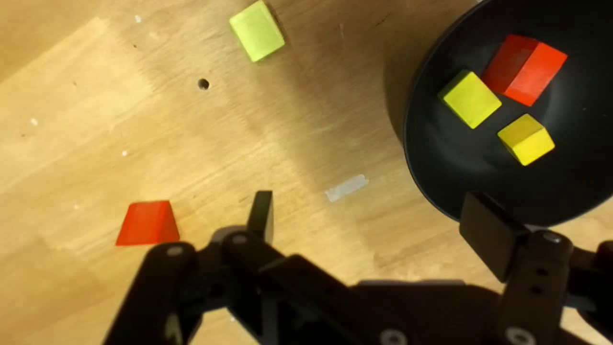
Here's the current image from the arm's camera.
To pick up the lime-yellow block at (x=471, y=101), how wide is it across (centimeters)?
=> 3.9 centimetres.
Where along the depth axis is the deeper yellow block at (x=526, y=141), counting from the camera (centimeters)?
=> 28.0 centimetres.
